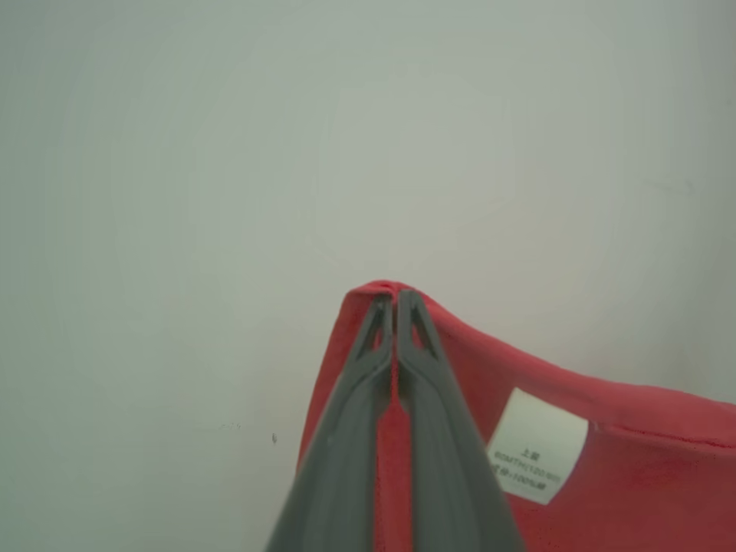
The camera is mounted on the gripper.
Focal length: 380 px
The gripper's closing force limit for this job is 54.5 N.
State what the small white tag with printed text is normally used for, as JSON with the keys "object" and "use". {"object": "white printed tag", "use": "giving information about the item, such as its size and material"}
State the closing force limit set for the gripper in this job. 54.5 N
Less than 40 cm from the camera: is that where point (129, 456) is? (Y/N) Y.
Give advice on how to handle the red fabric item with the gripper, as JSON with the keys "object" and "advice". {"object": "red fabric item", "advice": "Pinch a fold of the cloth firmly but gently, lift it slowly and avoid snagging or stretching it"}
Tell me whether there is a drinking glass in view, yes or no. No, there isn't one.
